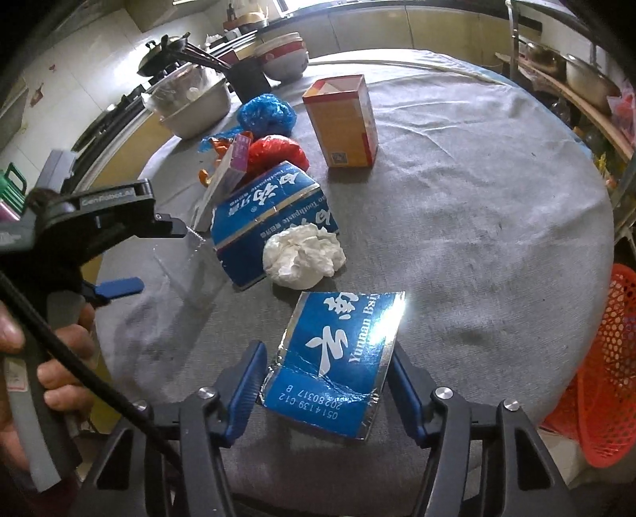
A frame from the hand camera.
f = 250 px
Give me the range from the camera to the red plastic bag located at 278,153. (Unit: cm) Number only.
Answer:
19.2
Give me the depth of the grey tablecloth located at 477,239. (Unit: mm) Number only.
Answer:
149
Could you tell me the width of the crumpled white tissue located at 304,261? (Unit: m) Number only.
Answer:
0.052
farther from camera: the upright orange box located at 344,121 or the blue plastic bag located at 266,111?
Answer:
blue plastic bag
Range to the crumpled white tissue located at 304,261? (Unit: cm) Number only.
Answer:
14.5
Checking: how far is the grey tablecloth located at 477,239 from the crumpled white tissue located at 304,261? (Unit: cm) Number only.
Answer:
12.4
